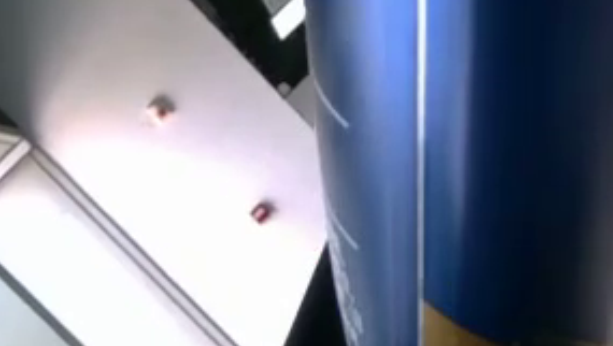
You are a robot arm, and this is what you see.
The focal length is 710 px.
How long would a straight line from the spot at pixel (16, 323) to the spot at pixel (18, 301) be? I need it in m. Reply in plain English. Roughly 0.07 meters in a straight line.
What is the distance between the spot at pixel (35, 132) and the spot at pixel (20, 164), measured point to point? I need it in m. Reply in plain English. Straight line: 0.15 meters.
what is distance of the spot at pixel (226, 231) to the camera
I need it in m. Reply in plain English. Around 3.16 meters.
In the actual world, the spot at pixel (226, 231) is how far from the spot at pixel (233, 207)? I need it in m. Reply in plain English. roughly 0.11 meters
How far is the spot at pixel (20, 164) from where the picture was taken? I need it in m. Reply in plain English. Roughly 3.25 meters from the viewpoint.
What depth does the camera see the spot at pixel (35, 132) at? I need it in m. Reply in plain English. About 3.27 meters from the camera.
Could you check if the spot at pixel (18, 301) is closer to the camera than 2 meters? No
